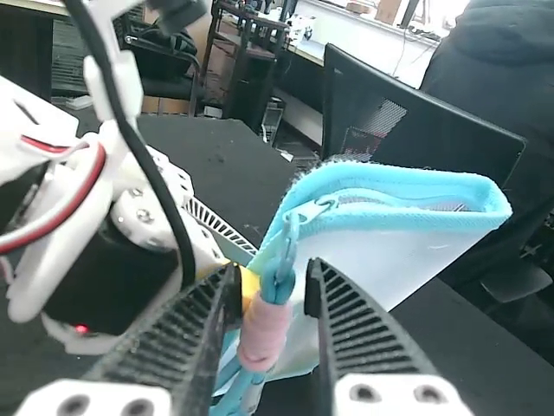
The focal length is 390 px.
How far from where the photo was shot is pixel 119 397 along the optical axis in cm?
7.0

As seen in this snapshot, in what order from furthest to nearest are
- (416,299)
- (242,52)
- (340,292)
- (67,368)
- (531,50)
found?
(242,52)
(531,50)
(416,299)
(67,368)
(340,292)

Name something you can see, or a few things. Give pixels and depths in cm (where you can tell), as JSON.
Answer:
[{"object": "pouch", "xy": [407, 243]}, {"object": "pink bead", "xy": [264, 333], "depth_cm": 13.9}]

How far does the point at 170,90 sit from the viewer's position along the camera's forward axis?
69.39 inches

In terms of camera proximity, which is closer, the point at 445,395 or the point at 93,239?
the point at 445,395

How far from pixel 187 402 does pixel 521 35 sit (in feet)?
2.626

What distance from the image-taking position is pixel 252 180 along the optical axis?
0.542 m

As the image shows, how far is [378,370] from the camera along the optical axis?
81 millimetres

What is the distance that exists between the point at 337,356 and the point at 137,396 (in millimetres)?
41

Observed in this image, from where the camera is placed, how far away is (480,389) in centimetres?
34.9

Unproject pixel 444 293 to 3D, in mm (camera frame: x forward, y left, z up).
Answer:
(453, -199, -101)

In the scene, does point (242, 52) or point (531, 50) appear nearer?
point (531, 50)

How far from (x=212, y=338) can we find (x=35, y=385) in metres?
0.216

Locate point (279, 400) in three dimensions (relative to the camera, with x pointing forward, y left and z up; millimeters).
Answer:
(287, -6, -142)

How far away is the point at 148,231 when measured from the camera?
0.424 ft

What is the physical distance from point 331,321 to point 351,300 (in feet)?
0.039

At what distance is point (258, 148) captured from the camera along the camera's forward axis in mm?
635

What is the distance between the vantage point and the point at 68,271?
126mm
